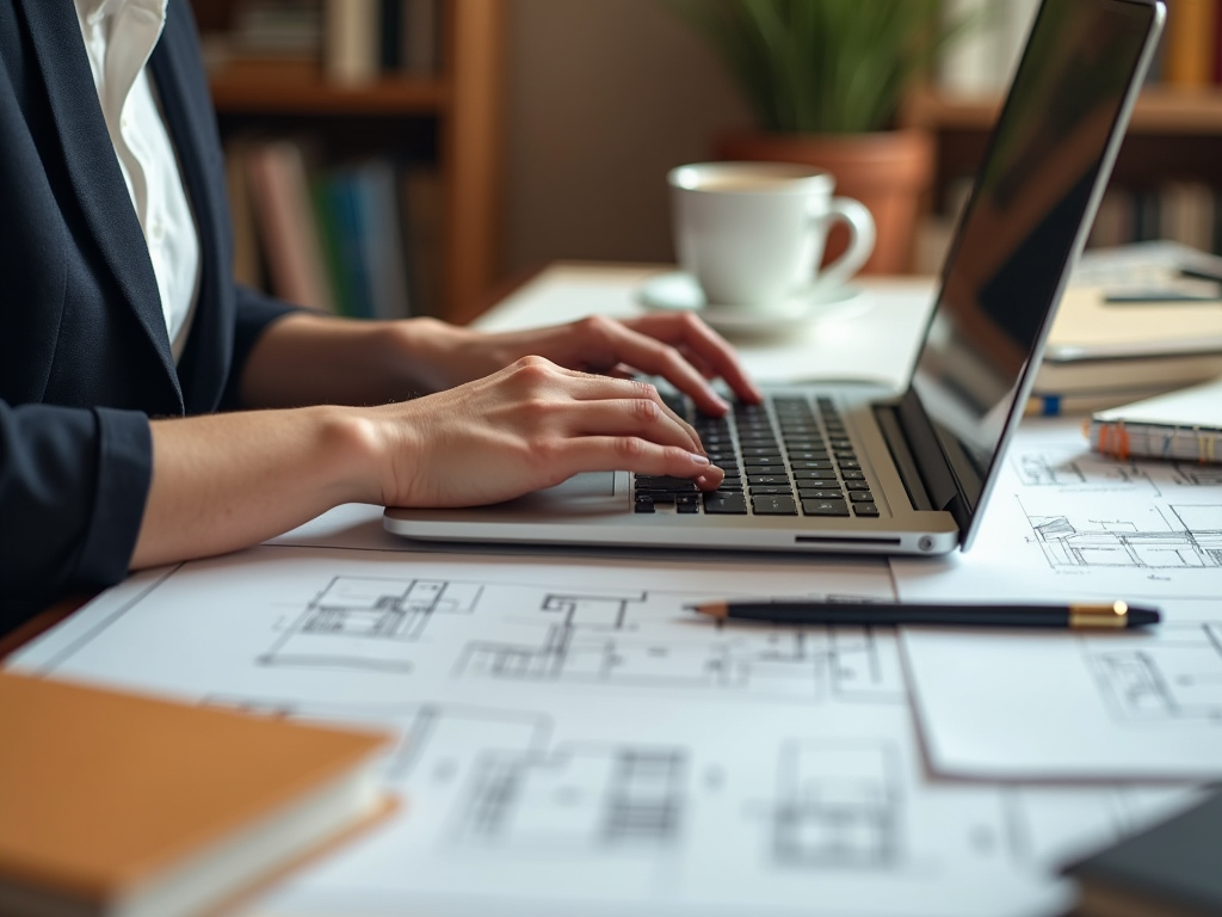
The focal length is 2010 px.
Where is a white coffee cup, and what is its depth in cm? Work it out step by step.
Position in the image: (763, 234)
Opposite edges: (674, 216), (870, 251)
Apparent size = √((870 − 674)² + (251 − 216)²) = 199 px
Actual size ≈ 11.0 cm
Distance from the camera = focal length × actual size ÷ apparent size = 2010 × 11.0 ÷ 199 = 111.1 cm
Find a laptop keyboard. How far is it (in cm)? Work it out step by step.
Position in the image: (767, 463)
Opposite edges: (635, 475), (858, 461)
Apparent size = √((858 − 635)² + (475 − 461)²) = 223 px
Actual size ≈ 9.3 cm
Distance from the camera = focal length × actual size ÷ apparent size = 2010 × 9.3 ÷ 223 = 83.8 cm
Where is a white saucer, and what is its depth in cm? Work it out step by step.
Position in the image: (744, 319)
Opposite edges: (635, 295), (861, 297)
Apparent size = √((861 − 635)² + (297 − 295)²) = 226 px
Actual size ≈ 12.7 cm
Distance from the camera = focal length × actual size ÷ apparent size = 2010 × 12.7 ÷ 226 = 113.0 cm
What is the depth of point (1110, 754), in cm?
67.7
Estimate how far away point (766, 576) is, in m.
0.774
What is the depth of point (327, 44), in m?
1.483
